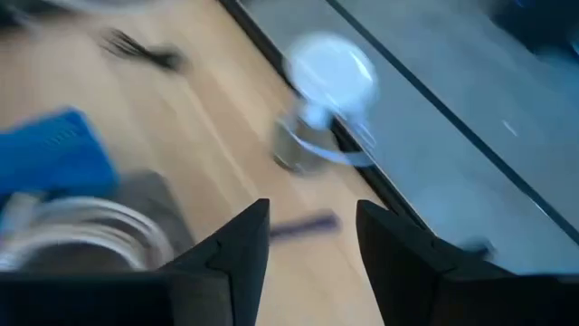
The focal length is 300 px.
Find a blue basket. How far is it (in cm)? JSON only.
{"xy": [55, 159], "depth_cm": 37.8}
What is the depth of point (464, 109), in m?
1.768
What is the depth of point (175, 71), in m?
0.484
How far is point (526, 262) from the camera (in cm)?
137.2
